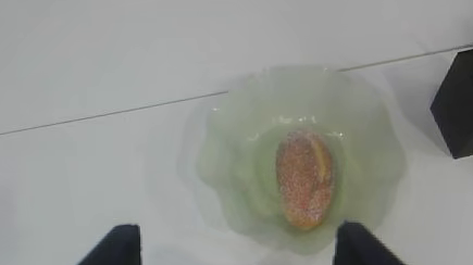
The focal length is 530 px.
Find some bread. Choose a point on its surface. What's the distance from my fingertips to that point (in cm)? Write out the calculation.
Where the fingertips would meet: pixel (237, 262), depth ~ 12.0 cm
Bread: pixel (305, 160), depth ~ 55.0 cm
Ahead = object depth - fingertip depth = 55.0 - 12.0 = 43.0 cm
Right of the fingertips ~ 7.7 cm
Down from the fingertips ~ 0.8 cm
Straight-line distance = sqrt(ahead**2 + right**2 + down**2) = sqrt(43.0**2 + 7.7**2 + 0.8**2) = 43.7 cm
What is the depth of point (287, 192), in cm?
54.6
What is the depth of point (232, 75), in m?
0.69
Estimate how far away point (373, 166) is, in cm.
58.5
